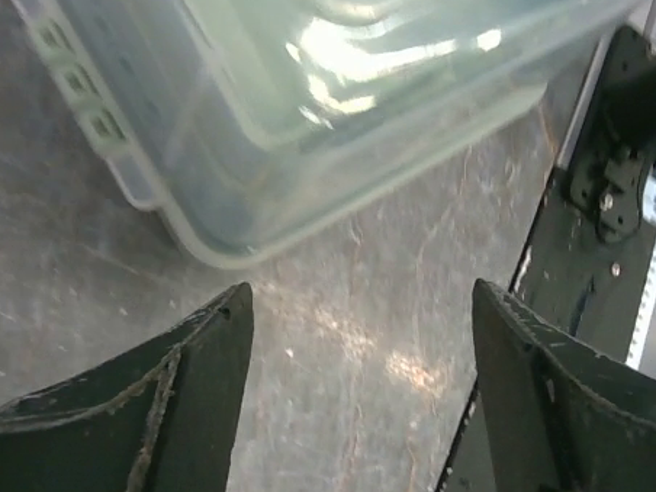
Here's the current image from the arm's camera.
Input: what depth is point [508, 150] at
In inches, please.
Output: 16.9 inches.
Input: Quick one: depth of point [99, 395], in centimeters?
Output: 8.2 centimeters.
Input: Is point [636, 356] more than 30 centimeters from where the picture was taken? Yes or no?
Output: Yes.
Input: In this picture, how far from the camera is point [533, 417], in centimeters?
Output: 9.2 centimeters.
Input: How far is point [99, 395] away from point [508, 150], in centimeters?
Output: 40.0 centimeters.
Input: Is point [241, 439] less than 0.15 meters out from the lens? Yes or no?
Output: No.
